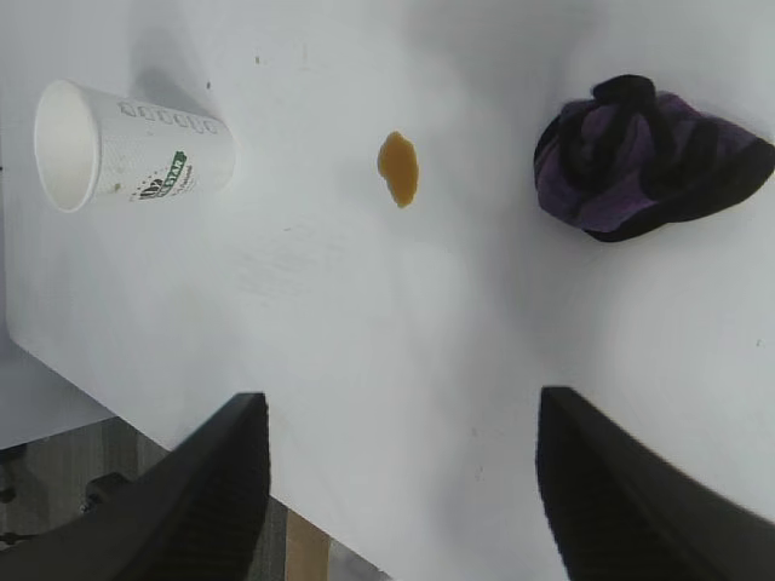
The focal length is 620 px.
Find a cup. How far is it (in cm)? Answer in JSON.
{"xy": [105, 145], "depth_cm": 34.8}
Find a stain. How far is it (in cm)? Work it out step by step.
Location: (396, 160)
Opposite edges: (398, 132), (398, 205)
Apparent span = 205 - 132 = 73 px
Actual span ~ 4.4 cm
Depth = focal length * actual span / apparent span = 620 * 4.4 / 73 = 37.4 cm
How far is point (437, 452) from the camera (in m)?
0.373
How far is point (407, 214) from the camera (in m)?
0.378
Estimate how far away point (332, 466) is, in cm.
42.4
